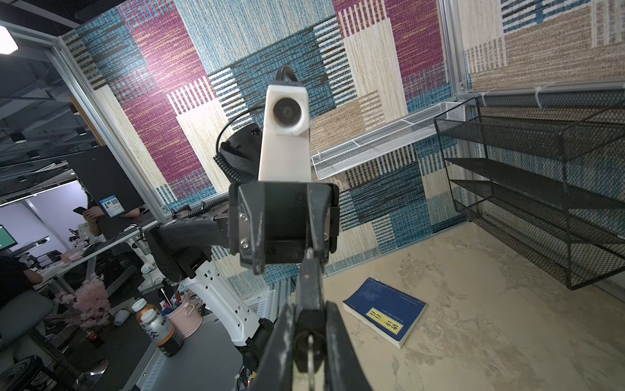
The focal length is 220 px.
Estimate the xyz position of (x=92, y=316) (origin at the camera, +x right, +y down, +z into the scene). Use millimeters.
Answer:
(-2401, 1277, 2428)

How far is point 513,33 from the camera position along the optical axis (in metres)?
0.478

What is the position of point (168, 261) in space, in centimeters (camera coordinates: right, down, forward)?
(-27.5, 12.6, 42.9)

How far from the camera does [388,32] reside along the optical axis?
0.626m

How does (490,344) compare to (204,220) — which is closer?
(204,220)

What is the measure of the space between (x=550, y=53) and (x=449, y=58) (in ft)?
0.851

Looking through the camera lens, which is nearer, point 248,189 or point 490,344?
point 248,189

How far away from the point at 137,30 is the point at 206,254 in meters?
0.586

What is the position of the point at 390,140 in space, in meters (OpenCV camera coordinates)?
(0.247, -0.150, 0.672)

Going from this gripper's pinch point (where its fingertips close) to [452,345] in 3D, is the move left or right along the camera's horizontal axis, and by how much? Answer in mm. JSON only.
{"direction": "right", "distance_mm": 309}

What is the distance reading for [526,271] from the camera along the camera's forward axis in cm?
54.2

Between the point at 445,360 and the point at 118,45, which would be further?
the point at 118,45

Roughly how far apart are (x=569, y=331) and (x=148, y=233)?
2.683 feet

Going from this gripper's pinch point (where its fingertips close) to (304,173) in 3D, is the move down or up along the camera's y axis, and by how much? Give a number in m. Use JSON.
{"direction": "up", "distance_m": 0.067}

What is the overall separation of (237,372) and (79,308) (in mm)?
2971

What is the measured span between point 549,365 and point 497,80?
0.578 m

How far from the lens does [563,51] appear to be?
40.7 centimetres

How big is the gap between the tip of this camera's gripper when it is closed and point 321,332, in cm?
2.1

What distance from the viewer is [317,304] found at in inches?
3.19

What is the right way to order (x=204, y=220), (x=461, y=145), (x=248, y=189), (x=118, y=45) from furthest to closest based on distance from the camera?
(x=461, y=145), (x=118, y=45), (x=204, y=220), (x=248, y=189)

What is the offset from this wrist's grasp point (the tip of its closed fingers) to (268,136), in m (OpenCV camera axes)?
(-0.035, -0.096, 0.097)

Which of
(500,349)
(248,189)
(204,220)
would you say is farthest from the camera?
(500,349)

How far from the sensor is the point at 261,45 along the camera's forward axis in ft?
2.021

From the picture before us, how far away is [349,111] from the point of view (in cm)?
68.8

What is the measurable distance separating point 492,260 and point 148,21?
110.1 cm

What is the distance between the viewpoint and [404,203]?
2.619 ft

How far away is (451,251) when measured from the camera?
2.232ft
